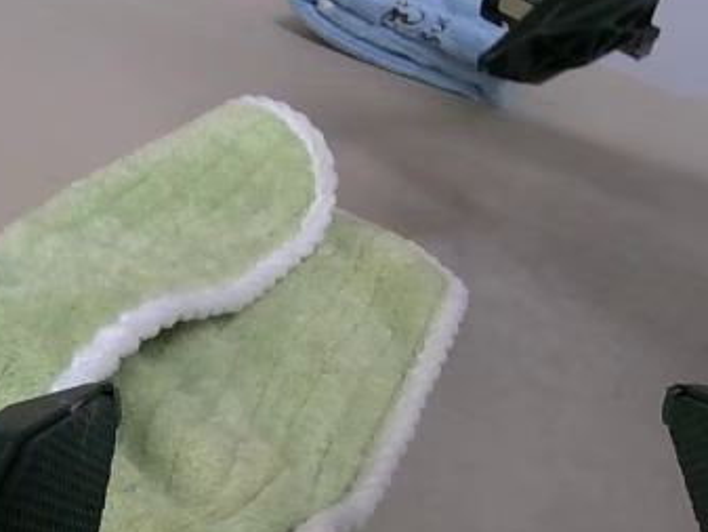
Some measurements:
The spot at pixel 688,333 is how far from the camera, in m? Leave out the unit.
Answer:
0.339
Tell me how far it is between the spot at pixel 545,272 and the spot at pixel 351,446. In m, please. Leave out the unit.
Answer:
0.151
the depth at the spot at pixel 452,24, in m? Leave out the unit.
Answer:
0.491
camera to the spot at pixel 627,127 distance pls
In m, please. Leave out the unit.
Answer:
0.545
